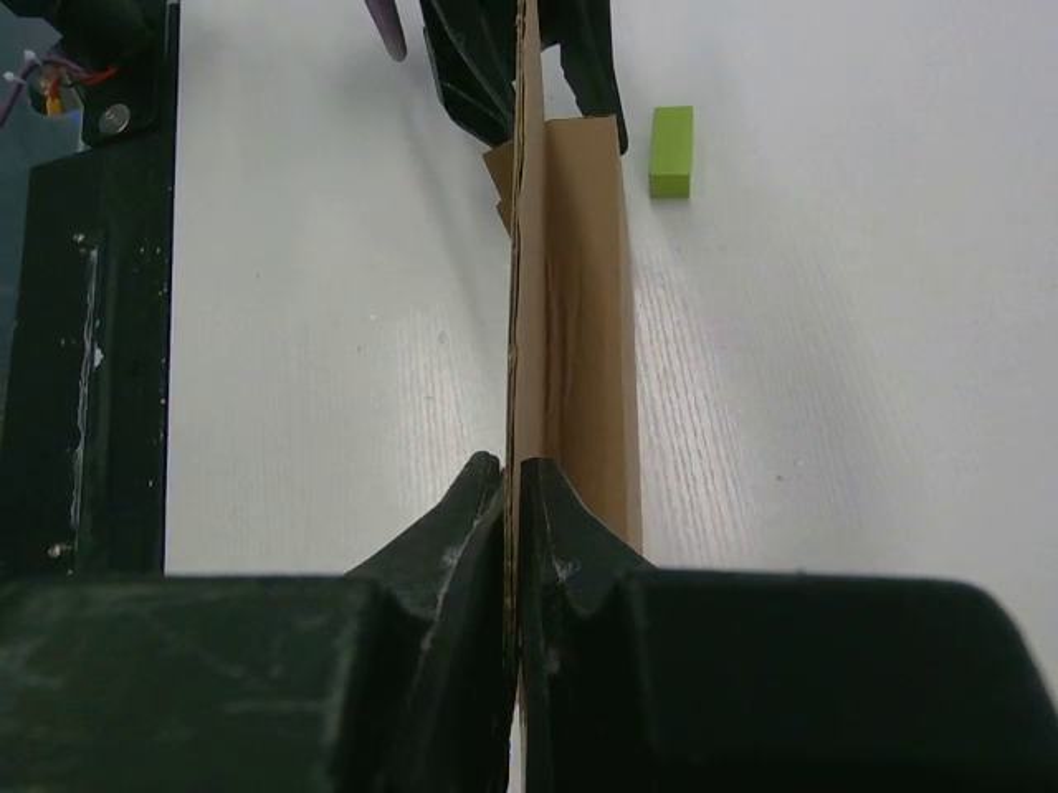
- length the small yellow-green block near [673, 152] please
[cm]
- 5.6 cm
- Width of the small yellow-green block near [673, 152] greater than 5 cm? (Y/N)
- N
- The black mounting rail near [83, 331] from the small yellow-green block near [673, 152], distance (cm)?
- 44.0 cm
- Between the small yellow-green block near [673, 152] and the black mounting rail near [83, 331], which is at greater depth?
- the black mounting rail
